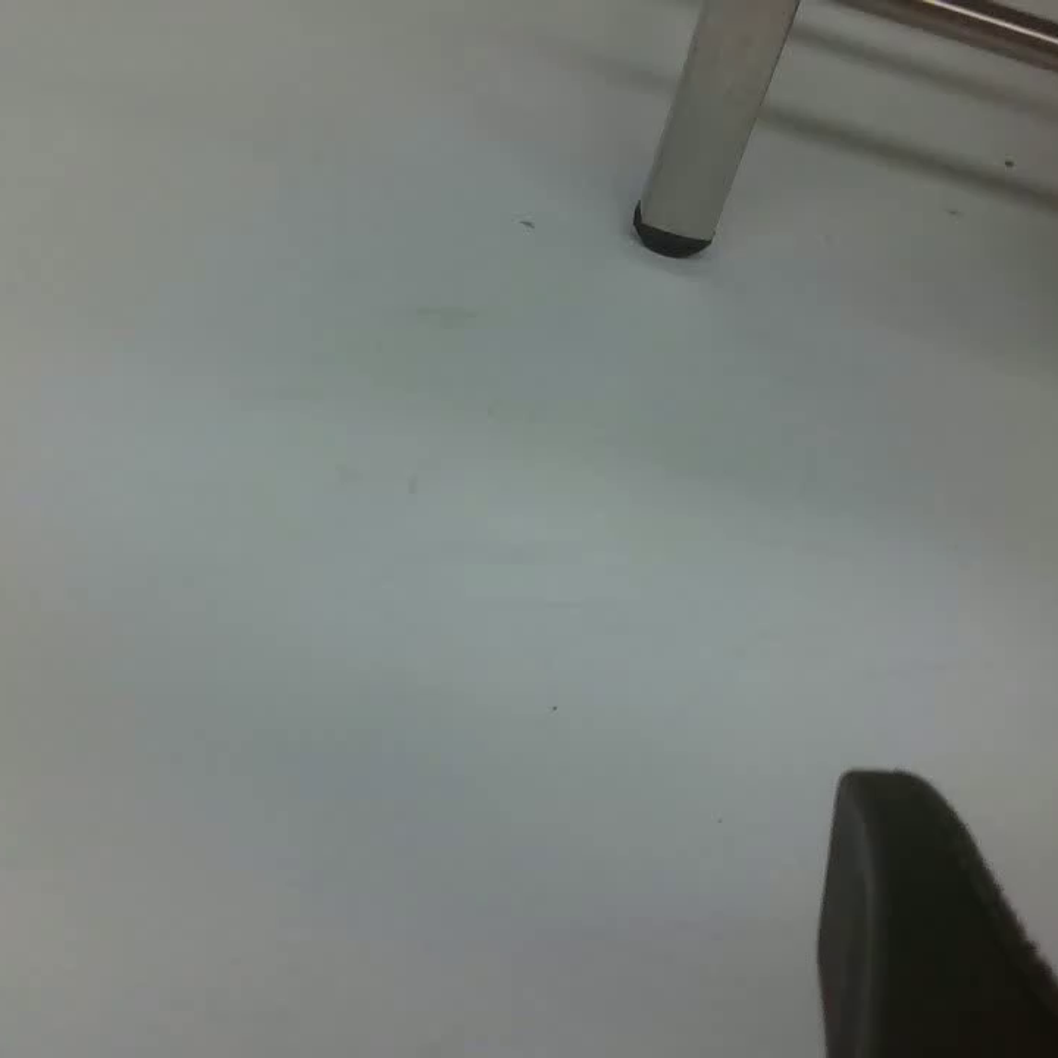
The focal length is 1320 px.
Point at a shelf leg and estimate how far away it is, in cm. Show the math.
Location: (704, 131)
Opposite edges: (669, 108), (750, 135)
Apparent size = √((750 - 669)² + (135 - 108)²) = 85 px
Real size ≈ 2.1 cm
Distance = focal length × real size / apparent size = 1320 × 2.1 / 85 = 32.6 cm
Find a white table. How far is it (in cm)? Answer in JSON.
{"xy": [231, 587], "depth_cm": 24.2}
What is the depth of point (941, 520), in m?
0.30
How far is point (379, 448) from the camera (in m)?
0.27
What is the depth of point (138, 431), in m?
0.26
